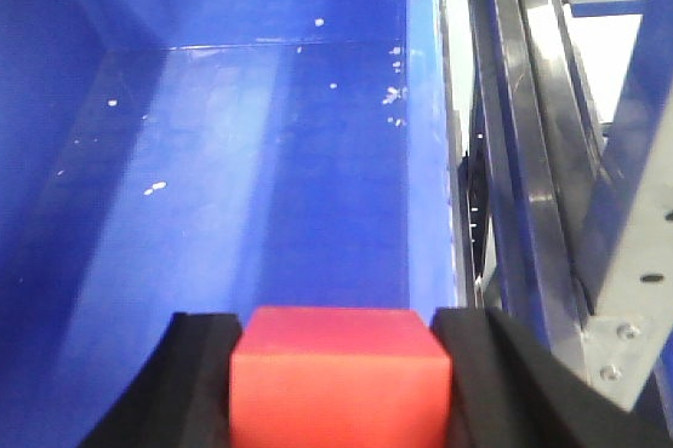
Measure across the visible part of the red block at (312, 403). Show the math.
True size ≈ 3.1 cm
Edge pixels: (231, 403), (449, 403)
Size in the image = 449 - 231 = 218 px
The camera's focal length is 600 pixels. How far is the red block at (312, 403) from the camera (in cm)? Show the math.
Distance = focal length × true size / size in the image = 600 × 3.1 / 218 = 8.5 cm
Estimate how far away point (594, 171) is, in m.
0.466
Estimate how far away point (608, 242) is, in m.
0.334
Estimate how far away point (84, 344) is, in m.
0.425
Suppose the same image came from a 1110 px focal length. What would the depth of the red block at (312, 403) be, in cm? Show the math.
Distance = focal length × true size / size in the image = 1110 × 3.1 / 218 = 15.8 cm
